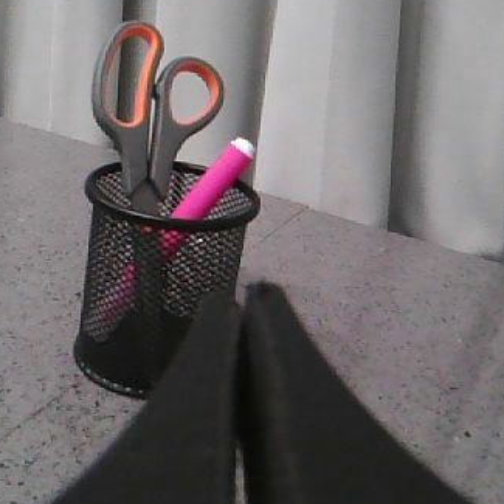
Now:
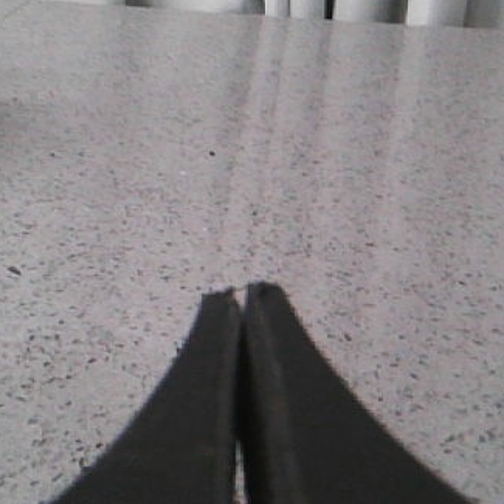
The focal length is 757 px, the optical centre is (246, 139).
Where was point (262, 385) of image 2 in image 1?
on the gripper
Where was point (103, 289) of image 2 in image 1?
out of view
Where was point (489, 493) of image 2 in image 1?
out of view
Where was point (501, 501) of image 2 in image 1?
out of view
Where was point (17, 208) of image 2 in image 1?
hidden
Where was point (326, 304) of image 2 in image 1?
out of view
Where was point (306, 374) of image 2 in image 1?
on the gripper
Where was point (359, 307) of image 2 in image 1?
out of view
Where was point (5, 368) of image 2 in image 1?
out of view
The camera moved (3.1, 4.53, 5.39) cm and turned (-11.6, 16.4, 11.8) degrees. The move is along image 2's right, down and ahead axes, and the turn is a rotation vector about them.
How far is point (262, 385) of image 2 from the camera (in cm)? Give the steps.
Same point in image 1: it moves with the camera, so can't triangulate
Depth by eye ~ 8.5 cm
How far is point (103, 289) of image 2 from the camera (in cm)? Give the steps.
Same point in image 1: out of view, so can't triangulate
Depth by eye ~ 26.5 cm
